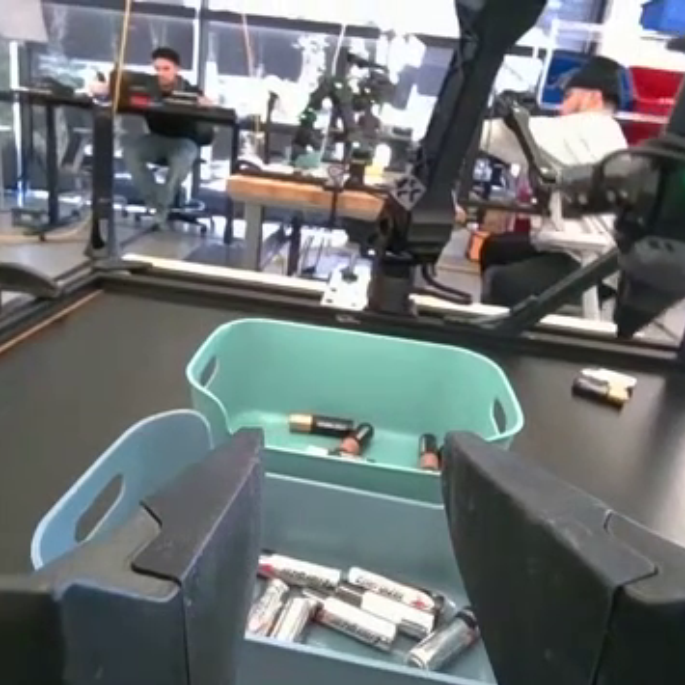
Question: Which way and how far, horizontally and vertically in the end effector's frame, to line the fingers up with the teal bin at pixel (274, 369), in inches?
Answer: Aligning the claw with the teal bin at pixel (274, 369) in the end effector's frame takes 1.2 inches left and 5.2 inches down.

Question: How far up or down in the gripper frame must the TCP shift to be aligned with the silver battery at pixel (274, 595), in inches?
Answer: The up/down move of the end effector in its own frame that lines it up with the silver battery at pixel (274, 595) is 6.7 inches down.

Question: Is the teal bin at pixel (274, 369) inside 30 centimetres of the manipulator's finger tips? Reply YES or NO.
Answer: NO.

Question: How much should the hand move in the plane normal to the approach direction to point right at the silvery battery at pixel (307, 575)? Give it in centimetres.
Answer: The gripper should go 0.6 centimetres left and 16.8 centimetres down.

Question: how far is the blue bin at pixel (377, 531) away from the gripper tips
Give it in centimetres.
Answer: 25.0 centimetres, roughly.

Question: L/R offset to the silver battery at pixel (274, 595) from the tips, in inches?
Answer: Around 0.9 inches left.

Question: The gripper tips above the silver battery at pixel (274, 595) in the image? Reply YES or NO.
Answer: YES.

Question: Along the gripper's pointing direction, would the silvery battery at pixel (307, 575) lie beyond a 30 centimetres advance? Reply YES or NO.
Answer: NO.

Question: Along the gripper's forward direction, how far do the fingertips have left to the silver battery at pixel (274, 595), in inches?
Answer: Looks like 6.4 inches.

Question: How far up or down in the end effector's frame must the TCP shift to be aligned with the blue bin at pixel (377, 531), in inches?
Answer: For the arm to point straight at the blue bin at pixel (377, 531), its up/down shift in the end effector's frame is 6.1 inches down.

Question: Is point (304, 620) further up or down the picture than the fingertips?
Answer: In the picture, point (304, 620) appears further down.

